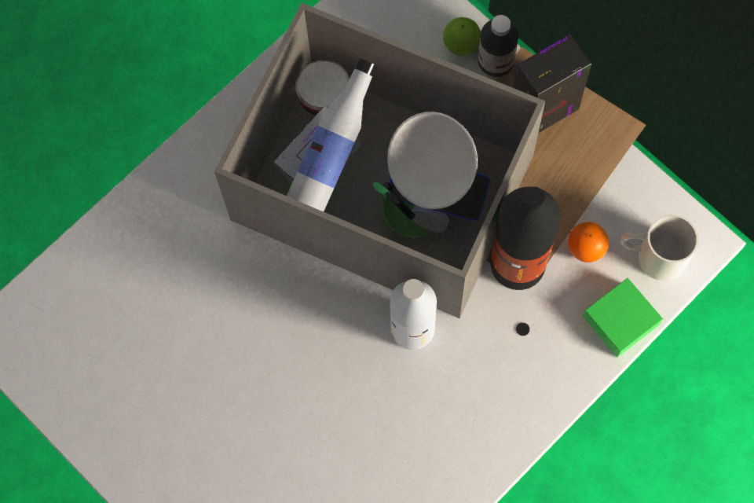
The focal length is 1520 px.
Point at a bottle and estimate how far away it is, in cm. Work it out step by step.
Pixel: (412, 313)
Edge pixels: (390, 314), (435, 314)
Size in the image = 435 − 390 = 45 px
True size ≈ 6.5 cm
Distance = focal length × true size / size in the image = 1520 × 6.5 / 45 = 219.6 cm
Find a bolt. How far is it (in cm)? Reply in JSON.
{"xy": [400, 204], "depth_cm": 228.8}
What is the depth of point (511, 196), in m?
2.174
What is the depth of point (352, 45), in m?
2.352
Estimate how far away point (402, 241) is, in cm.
241.7
